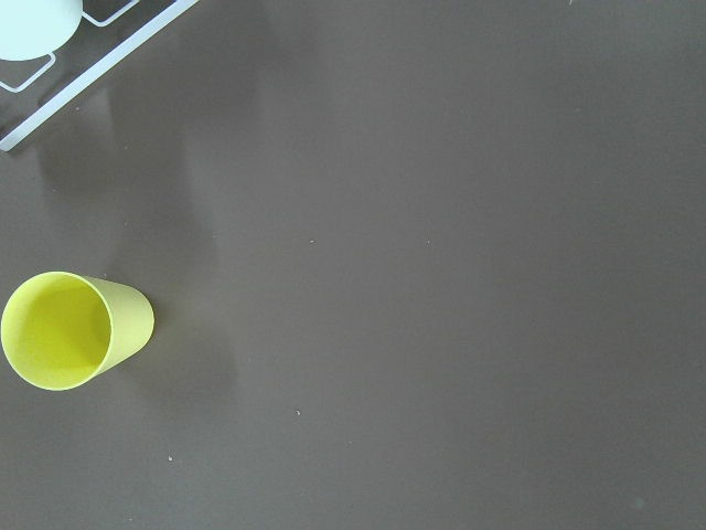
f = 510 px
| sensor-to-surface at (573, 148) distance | 387 millimetres |
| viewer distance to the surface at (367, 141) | 397 millimetres |
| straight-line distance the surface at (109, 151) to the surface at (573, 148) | 361 millimetres |
